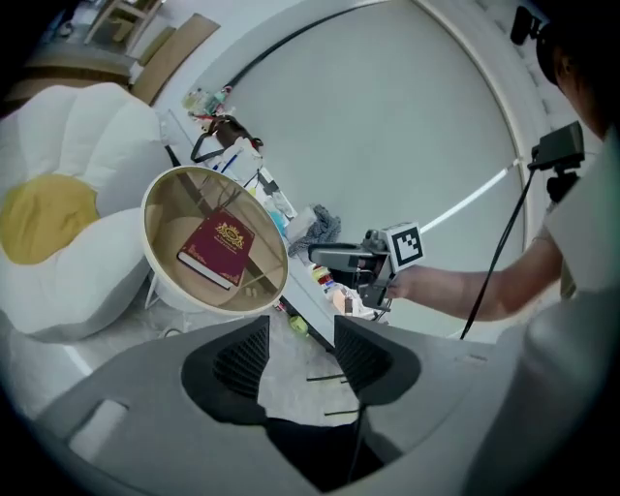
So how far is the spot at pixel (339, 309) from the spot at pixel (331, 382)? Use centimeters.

Around 63.9 centimeters.

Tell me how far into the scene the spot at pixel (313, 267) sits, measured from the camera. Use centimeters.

Approximately 101.2 centimeters.

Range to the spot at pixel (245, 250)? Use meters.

Somewhere near 0.428 meters.

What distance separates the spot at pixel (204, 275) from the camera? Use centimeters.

Roughly 30.9 centimeters.

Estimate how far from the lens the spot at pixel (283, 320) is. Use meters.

Close to 1.029 meters.

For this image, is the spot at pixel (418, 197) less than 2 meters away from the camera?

Yes.

